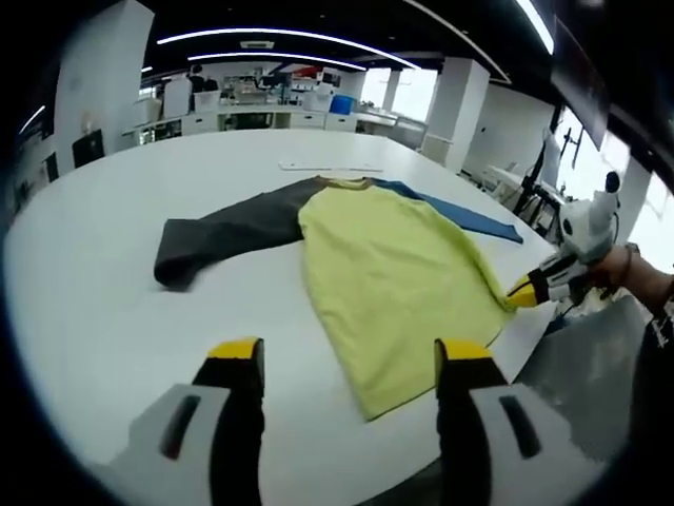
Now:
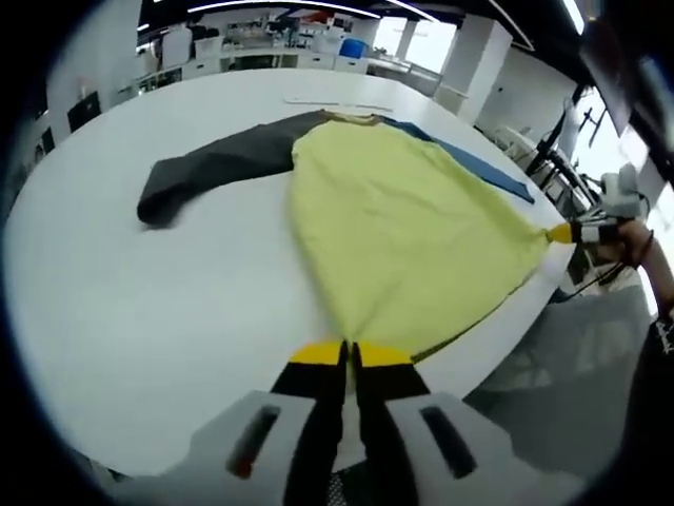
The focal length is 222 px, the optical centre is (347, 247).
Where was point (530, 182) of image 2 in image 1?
[518, 221]
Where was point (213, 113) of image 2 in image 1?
[218, 177]
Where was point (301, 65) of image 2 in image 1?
[294, 124]
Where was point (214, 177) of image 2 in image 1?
[228, 246]
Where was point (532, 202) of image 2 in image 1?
[521, 242]
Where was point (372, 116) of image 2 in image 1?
[363, 179]
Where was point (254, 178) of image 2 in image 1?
[265, 248]
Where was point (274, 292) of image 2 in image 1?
[294, 351]
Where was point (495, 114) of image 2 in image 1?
[480, 155]
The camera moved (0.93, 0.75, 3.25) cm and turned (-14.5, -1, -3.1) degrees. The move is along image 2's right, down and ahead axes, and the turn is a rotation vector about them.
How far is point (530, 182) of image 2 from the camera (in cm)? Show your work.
Same point in image 1: (518, 221)
Lens distortion: too large to triangulate
Depth by eye: about 52.8 cm
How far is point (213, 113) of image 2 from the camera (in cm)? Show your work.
Same point in image 1: (218, 177)
Lens distortion: too large to triangulate
Depth by eye: about 34.3 cm
